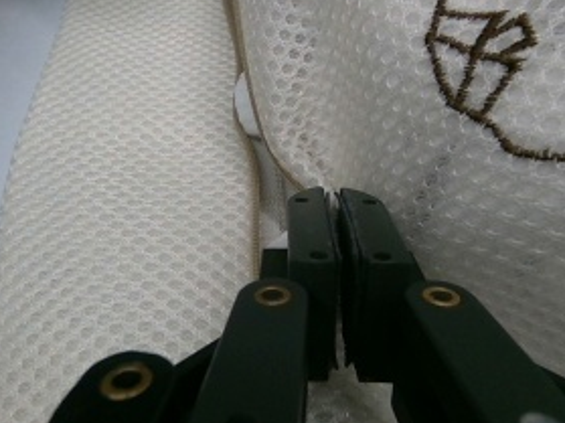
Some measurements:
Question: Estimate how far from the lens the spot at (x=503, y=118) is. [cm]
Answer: 9.3 centimeters

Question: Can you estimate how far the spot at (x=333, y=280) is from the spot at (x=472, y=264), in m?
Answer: 0.034 meters

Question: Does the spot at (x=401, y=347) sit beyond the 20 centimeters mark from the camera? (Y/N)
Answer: N

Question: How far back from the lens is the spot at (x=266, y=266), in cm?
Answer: 8.8 centimeters

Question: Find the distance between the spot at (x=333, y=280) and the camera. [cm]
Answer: 8.0 centimeters

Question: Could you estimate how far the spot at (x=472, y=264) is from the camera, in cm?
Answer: 9.3 centimeters

